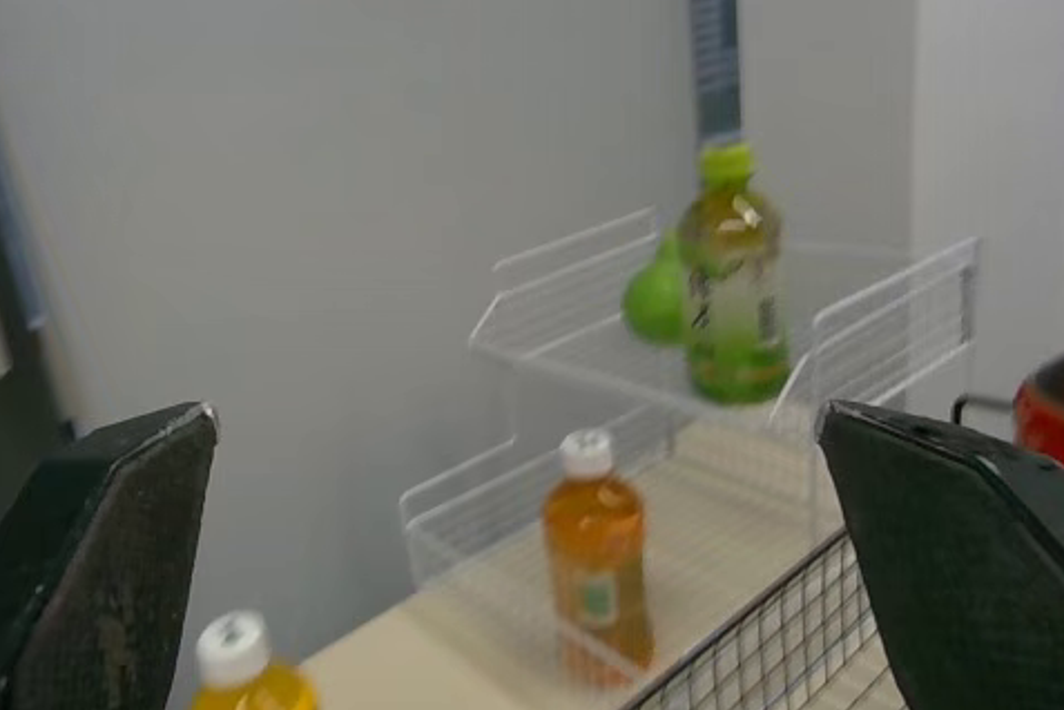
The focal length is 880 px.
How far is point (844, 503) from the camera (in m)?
0.099
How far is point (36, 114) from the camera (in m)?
0.598
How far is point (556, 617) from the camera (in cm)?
55.5
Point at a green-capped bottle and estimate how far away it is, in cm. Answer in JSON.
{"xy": [737, 338], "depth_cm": 52.9}
